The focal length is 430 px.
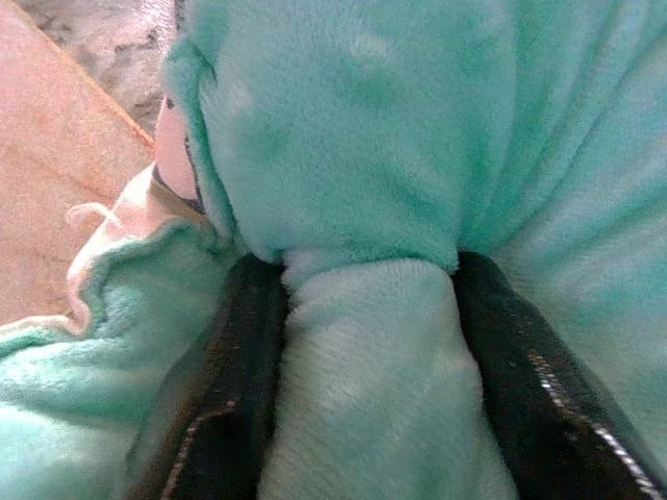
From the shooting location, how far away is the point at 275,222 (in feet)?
0.26

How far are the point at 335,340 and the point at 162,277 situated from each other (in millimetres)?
49

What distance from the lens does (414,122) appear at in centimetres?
7.0

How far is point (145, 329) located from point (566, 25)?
0.333 ft

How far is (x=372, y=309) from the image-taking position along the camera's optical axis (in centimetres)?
6.9

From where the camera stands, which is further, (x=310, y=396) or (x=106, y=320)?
(x=106, y=320)

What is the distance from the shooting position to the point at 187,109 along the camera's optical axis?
0.07 m

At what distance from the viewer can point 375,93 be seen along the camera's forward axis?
0.07m

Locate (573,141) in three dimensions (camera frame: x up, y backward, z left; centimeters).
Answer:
(2.3, -8.4, -4.8)

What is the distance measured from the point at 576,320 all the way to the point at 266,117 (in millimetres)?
72

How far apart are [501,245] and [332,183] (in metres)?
0.04

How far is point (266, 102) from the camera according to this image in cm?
6.7

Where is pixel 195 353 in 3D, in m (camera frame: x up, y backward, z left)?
(-0.016, -0.068, 0.023)

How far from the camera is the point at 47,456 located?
72mm

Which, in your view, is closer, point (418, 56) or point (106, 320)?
point (418, 56)

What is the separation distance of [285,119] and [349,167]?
0.01 metres

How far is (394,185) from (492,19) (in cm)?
3.1

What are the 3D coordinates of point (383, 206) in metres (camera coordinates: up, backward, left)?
(0.008, -0.074, -0.008)

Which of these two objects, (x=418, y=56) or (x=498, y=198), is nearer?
(x=418, y=56)

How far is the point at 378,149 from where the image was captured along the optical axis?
0.230 feet

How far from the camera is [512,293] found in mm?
76
